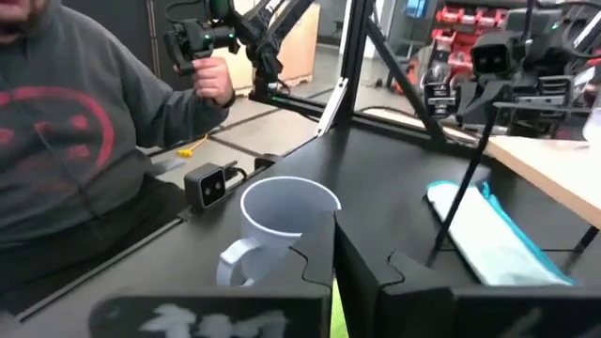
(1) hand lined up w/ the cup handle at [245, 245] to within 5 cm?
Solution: No.
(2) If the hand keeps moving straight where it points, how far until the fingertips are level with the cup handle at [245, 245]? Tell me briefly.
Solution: 10.3 cm more.
